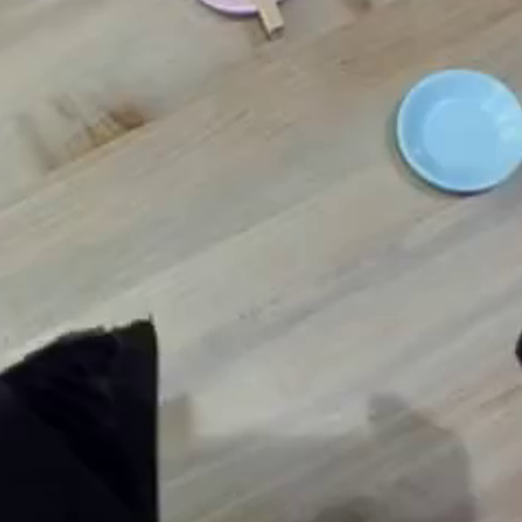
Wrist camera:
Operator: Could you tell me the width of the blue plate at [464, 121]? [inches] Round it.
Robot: 3 in.
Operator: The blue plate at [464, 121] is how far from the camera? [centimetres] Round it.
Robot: 49 cm.
